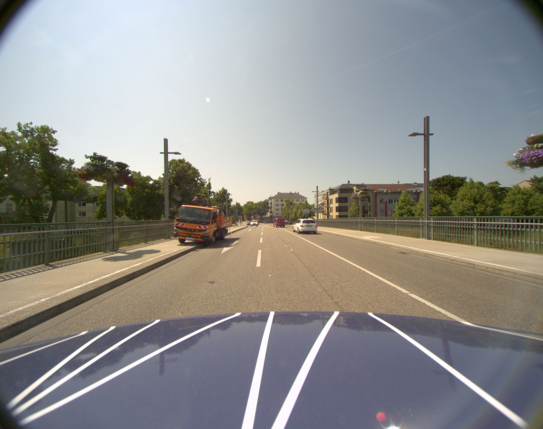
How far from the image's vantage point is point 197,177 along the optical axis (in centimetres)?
4097

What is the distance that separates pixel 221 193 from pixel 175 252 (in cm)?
3709

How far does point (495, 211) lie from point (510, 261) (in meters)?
39.2

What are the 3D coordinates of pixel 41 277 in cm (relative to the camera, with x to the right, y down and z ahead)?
(-633, 167, 522)

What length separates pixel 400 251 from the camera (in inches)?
331

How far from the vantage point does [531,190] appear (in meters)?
38.7

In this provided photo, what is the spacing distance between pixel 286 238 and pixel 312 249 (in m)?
5.28

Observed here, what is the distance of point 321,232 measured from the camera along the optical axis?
2028 centimetres

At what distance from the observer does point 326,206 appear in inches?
2605

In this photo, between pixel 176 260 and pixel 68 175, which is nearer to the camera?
pixel 176 260

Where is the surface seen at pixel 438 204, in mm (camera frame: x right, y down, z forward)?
(29398, -2059, 33703)

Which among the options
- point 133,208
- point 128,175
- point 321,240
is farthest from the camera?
point 133,208

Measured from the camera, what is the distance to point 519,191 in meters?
33.1

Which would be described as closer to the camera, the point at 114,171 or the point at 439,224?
the point at 114,171

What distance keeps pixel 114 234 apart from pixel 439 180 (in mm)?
61580

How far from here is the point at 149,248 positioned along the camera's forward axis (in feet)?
32.5

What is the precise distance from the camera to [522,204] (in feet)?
107

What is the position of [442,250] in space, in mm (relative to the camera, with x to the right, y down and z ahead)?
(7433, 1501, 8362)

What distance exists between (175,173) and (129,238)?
37.3 m

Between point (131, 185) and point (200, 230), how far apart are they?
375 cm

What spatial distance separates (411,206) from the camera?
39.8 meters

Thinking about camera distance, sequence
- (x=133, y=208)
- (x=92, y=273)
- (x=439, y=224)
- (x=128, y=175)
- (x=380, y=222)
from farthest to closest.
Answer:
(x=133, y=208)
(x=380, y=222)
(x=439, y=224)
(x=128, y=175)
(x=92, y=273)

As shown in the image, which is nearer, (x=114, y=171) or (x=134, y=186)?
(x=114, y=171)
